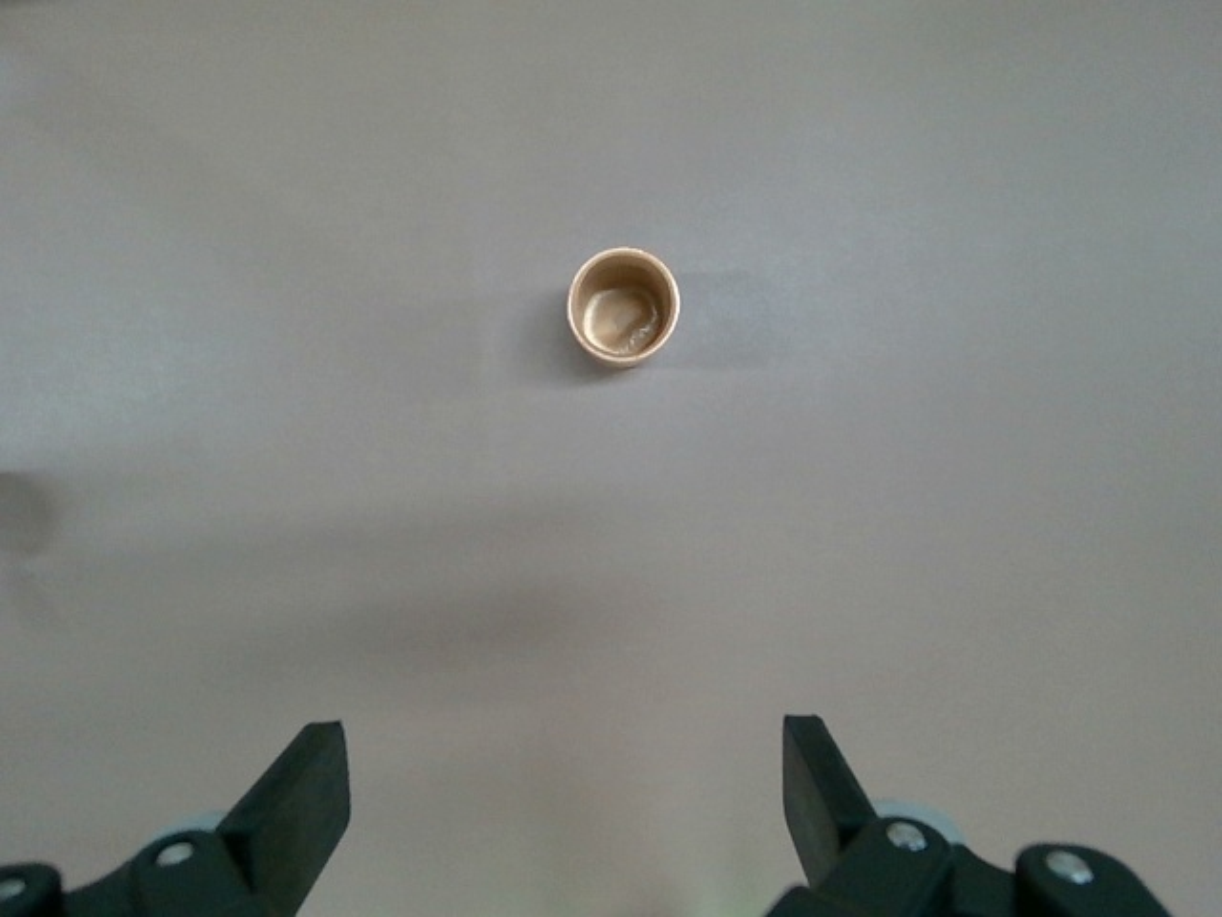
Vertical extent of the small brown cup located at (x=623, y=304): 10.4 cm.
